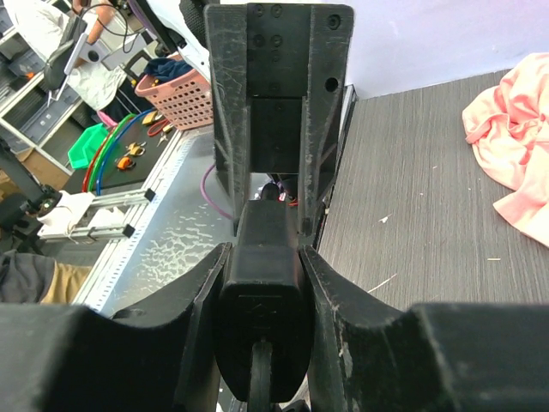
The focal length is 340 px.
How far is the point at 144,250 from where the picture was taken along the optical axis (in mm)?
782

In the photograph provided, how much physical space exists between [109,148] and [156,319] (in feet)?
4.436

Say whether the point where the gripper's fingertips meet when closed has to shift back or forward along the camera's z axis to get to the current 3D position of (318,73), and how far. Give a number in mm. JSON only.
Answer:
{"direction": "forward", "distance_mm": 29}

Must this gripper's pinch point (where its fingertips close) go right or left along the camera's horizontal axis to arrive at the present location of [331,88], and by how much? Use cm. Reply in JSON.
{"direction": "right", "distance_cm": 3.6}

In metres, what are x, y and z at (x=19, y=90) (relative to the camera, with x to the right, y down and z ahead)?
(-2.439, -1.162, 3.243)

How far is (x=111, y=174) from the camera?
117.3 centimetres

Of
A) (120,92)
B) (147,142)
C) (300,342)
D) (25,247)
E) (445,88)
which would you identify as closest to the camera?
(300,342)

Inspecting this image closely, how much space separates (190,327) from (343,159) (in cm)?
61.4

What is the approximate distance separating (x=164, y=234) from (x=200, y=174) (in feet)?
0.602

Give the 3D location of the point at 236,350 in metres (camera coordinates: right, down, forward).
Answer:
(-0.010, 0.041, 0.098)

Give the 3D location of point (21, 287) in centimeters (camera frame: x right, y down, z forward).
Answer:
(-69.9, 21.6, 93.5)

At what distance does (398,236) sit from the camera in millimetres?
499

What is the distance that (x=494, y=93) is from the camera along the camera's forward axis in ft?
1.712

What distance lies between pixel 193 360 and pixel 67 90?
4.303 m

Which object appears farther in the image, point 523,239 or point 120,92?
point 120,92

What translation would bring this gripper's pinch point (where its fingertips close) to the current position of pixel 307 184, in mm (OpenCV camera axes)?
(21, -31, 18)

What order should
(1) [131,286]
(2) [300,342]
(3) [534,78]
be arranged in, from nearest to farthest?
(2) [300,342] < (3) [534,78] < (1) [131,286]

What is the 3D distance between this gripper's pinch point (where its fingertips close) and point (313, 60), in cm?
10.5

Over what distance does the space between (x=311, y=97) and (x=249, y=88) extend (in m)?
0.043

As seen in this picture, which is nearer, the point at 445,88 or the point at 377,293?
the point at 377,293

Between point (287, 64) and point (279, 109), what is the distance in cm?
2.6

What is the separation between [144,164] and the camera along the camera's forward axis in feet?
3.596

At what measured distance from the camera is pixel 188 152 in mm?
972

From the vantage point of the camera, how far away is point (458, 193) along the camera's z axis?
0.495m

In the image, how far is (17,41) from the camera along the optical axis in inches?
129.74

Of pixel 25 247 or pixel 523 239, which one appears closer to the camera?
pixel 523 239

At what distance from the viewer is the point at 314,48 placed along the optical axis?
17.8 centimetres
